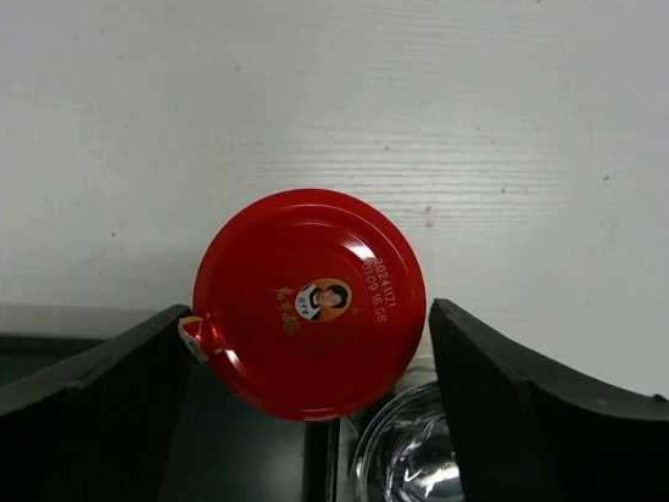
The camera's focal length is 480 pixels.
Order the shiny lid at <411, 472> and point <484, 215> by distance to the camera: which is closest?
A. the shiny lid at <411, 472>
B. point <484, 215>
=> A
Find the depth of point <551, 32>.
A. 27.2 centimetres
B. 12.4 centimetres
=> A
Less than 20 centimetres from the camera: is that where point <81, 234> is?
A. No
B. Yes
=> A
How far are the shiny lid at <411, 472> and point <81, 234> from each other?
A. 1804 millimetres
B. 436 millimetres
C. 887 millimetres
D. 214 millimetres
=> D
